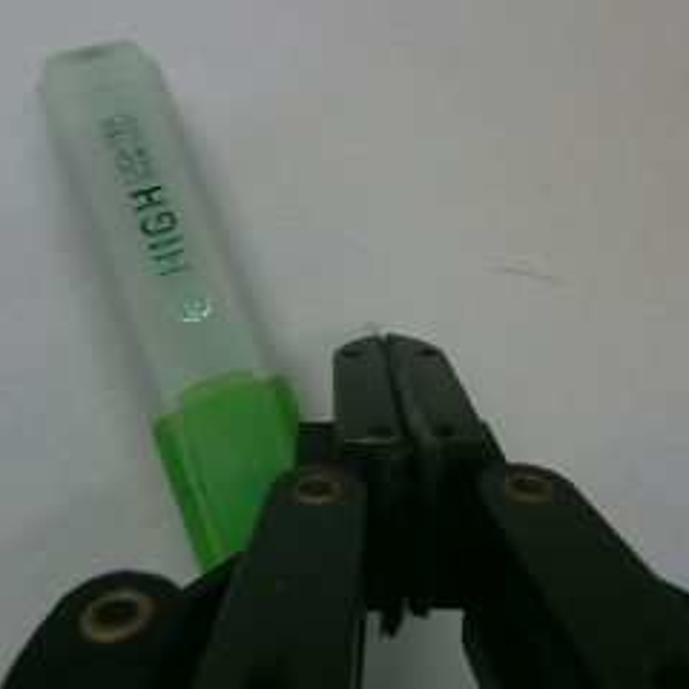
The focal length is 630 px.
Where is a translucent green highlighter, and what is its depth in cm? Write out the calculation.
Position in the image: (156, 274)
Edge pixels: (123, 315), (240, 275)
Size in pixels = sqrt((240 - 123)**2 + (315 - 275)**2) = 124 px
Real size ~ 2.3 cm
Depth = focal length * real size / size in pixels = 630 * 2.3 / 124 = 11.7 cm
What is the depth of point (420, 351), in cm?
9.7
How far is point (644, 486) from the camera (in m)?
0.12
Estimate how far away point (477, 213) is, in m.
0.14
